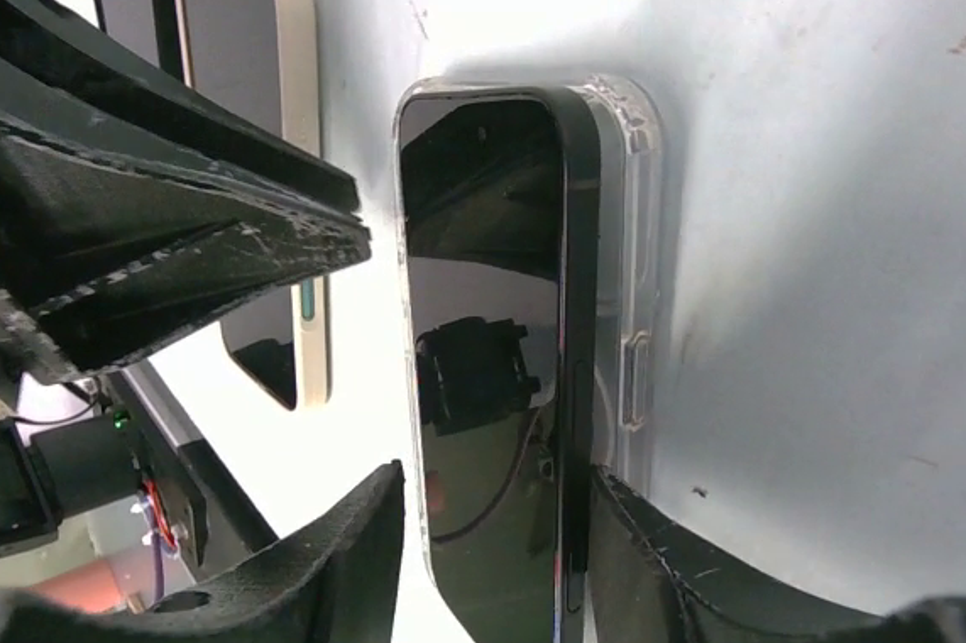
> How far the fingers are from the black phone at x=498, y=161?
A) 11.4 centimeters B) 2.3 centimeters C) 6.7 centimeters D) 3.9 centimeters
C
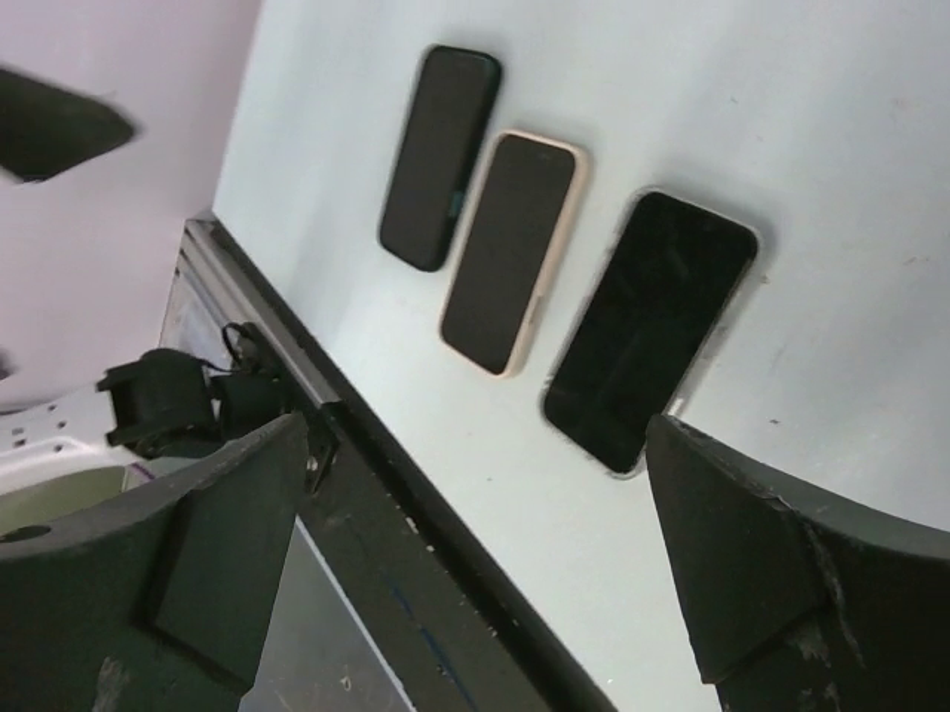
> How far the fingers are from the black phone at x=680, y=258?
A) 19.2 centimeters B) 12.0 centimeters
A
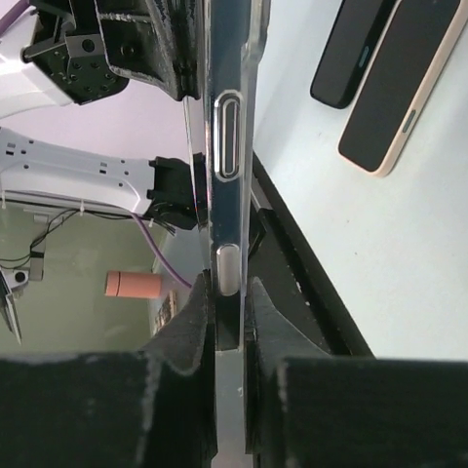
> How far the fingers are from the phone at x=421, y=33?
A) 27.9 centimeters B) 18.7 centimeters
A
